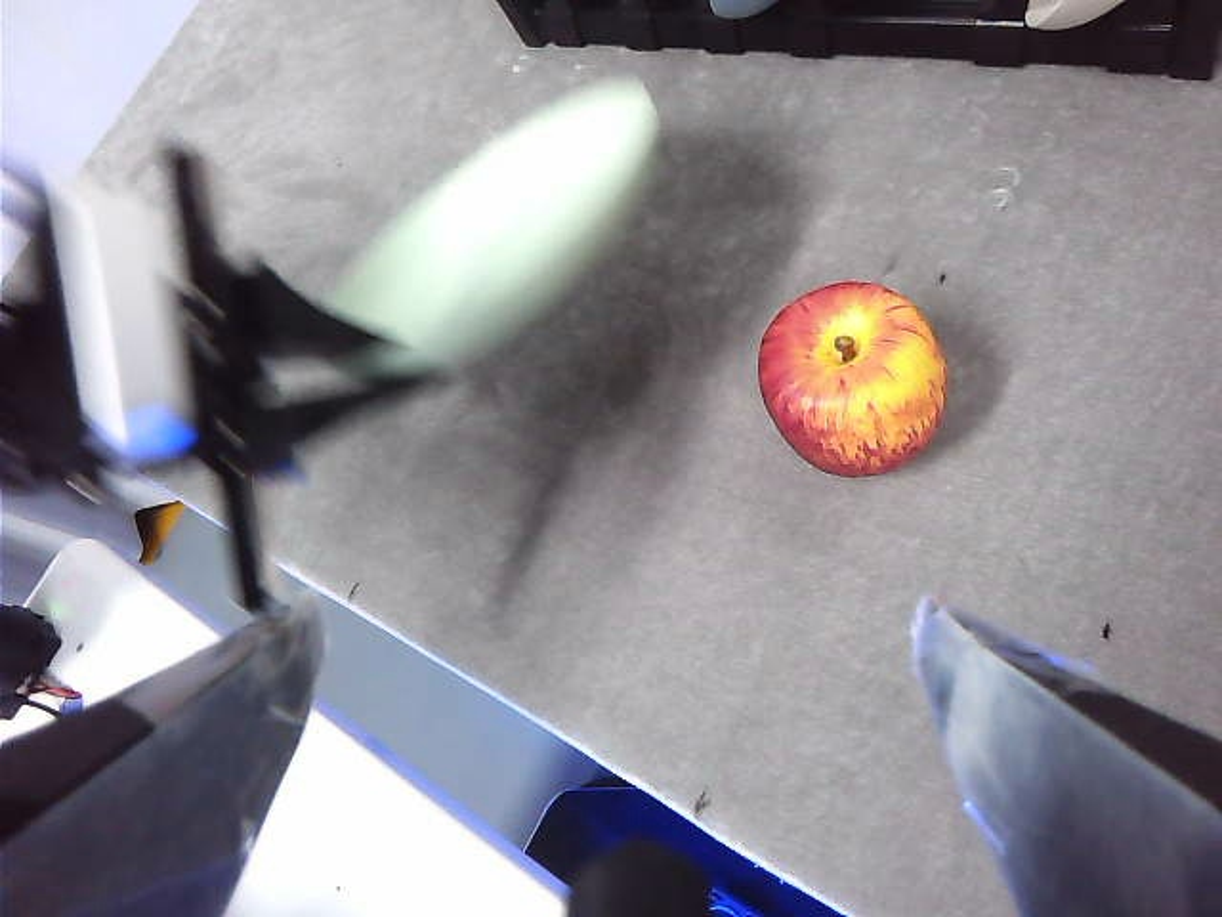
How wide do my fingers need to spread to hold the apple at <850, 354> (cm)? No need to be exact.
Maybe 7 centimeters.
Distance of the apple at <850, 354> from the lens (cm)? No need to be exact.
32 centimeters, roughly.
